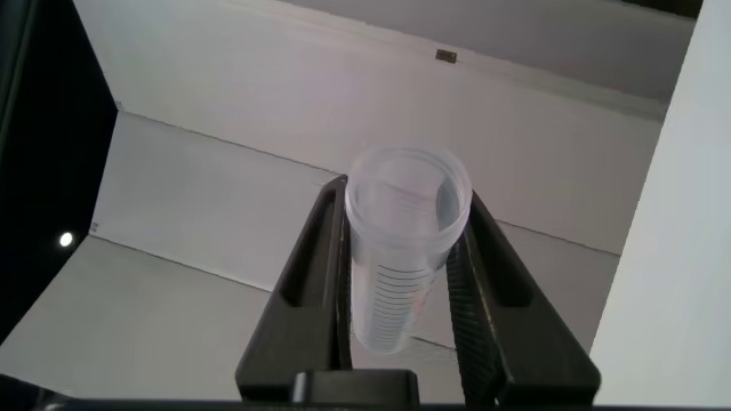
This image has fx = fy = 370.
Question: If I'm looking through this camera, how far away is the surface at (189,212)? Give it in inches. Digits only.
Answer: 44.7

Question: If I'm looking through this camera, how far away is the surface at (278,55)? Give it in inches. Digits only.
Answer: 34.1

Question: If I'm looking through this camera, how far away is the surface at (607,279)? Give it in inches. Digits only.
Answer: 39.7

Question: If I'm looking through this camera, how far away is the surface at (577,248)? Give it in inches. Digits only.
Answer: 39.9

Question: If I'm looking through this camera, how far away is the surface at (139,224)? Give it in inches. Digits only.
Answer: 45.4

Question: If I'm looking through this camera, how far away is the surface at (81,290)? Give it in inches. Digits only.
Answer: 42.6

